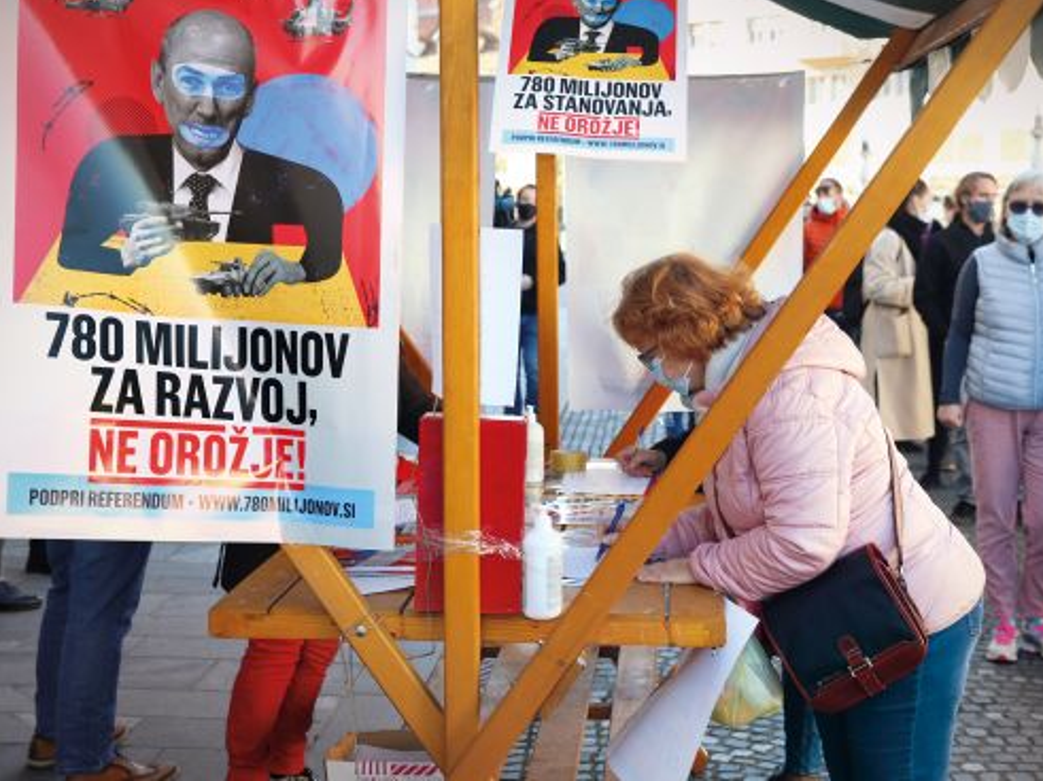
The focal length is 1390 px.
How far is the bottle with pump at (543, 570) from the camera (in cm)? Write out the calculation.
Edge pixels: (543, 507), (543, 620)
Actual size across the view ≈ 23.5 cm
Size in the image = 620 - 507 = 113 px
Distance = focal length * actual size / size in the image = 1390 * 23.5 / 113 = 289.1 cm
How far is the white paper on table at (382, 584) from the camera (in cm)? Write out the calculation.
Edge pixels: (354, 585), (414, 582)
Actual size across the view ≈ 13.6 cm
Size in the image = sqrt((414 - 354)^2 + (585 - 582)^2) = 60 px
Distance = focal length * actual size / size in the image = 1390 * 13.6 / 60 = 315.1 cm
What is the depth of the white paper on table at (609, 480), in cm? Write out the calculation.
Edge pixels: (559, 481), (649, 481)
Actual size across the view ≈ 28.0 cm
Size in the image = 649 - 559 = 90 px
Distance = focal length * actual size / size in the image = 1390 * 28.0 / 90 = 432.4 cm
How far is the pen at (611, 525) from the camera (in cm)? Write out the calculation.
Edge pixels: (626, 500), (597, 557)
Actual size across the view ≈ 17.2 cm
Size in the image = sqrt((626 - 597)^2 + (557 - 500)^2) = 64 px
Distance = focal length * actual size / size in the image = 1390 * 17.2 / 64 = 373.6 cm
